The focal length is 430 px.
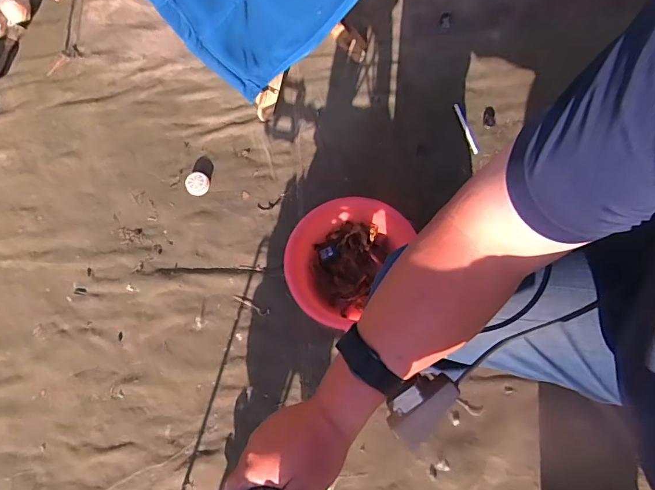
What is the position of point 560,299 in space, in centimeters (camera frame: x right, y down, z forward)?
(22.3, 5.2, 41.3)

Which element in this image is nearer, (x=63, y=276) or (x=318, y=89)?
(x=63, y=276)

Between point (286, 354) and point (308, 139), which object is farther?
point (308, 139)

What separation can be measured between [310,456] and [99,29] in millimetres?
1272

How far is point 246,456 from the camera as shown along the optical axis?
0.383m

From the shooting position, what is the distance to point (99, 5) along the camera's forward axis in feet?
3.981

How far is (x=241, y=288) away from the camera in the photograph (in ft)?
2.973

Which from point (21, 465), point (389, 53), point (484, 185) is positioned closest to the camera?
point (484, 185)

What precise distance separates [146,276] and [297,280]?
33.5 cm

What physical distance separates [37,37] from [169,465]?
1.087 metres

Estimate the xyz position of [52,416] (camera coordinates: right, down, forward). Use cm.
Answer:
(-55.5, 34.7, 88.0)

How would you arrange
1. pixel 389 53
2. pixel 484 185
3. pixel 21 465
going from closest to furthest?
pixel 484 185 → pixel 21 465 → pixel 389 53

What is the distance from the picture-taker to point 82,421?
2.868 ft

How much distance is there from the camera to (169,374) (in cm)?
88.9

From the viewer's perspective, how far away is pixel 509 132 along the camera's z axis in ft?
3.140

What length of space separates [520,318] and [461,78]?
76.8cm

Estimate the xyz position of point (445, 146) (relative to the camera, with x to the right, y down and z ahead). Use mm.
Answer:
(272, -229, 1004)

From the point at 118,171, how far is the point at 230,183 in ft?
0.811

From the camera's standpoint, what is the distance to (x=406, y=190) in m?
0.981

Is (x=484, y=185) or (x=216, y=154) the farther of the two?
(x=216, y=154)

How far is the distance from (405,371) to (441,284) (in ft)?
0.275

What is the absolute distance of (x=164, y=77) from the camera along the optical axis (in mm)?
1121

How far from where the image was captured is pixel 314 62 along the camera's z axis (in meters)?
1.071
